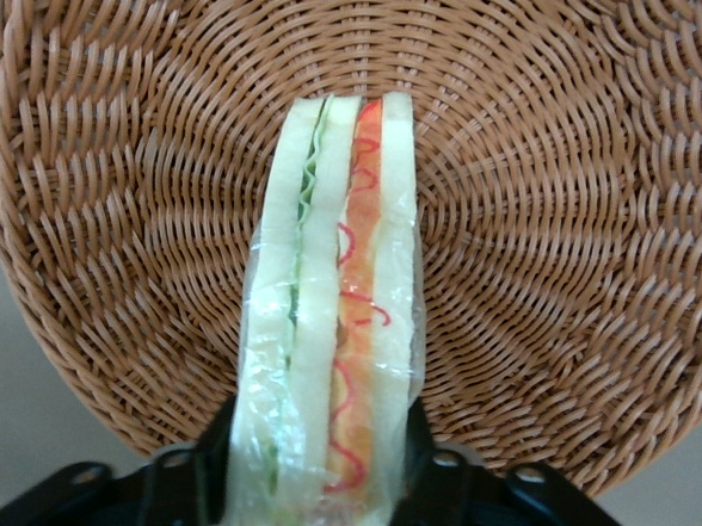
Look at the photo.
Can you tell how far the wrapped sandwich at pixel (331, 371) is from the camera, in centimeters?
13.7 cm
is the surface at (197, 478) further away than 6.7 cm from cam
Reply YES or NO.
YES
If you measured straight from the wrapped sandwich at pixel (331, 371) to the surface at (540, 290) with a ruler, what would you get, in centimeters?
11.7 cm
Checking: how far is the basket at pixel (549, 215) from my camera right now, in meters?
0.196 m
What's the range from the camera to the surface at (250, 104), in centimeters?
19.6 cm
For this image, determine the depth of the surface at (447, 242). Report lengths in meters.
0.207 m
